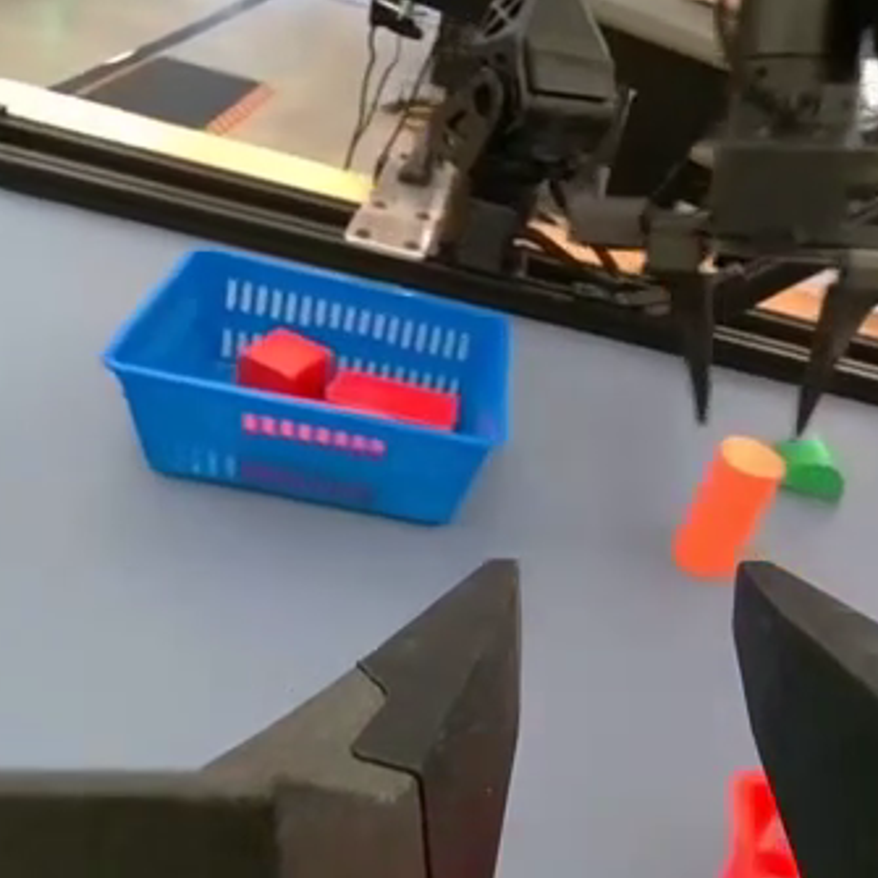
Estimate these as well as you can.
- Hey, can you tell me if the salmon-orange cylinder block at 745,467 is narrower than 2 in? Write 1 for yes and 0 for no.
= 1
- What 3D move in camera directions (left/right, up/down, forward/back) takes the salmon-orange cylinder block at 745,467 to the position of the green block at 816,480? Use inches. A rough figure will do. Positive means right and up and forward.
= [3, 0, 4]
